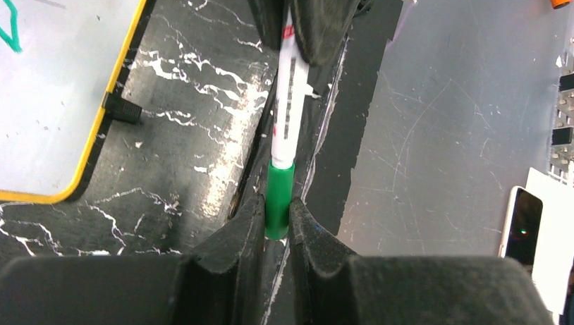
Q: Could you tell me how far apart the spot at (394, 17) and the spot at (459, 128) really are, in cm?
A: 18.1cm.
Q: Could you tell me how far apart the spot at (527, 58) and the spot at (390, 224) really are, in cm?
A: 41.2cm.
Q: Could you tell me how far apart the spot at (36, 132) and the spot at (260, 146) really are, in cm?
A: 18.2cm.
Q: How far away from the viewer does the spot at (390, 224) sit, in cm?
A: 37.5cm.
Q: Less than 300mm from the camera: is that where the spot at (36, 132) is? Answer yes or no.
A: Yes.
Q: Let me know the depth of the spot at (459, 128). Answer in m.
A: 0.440m.
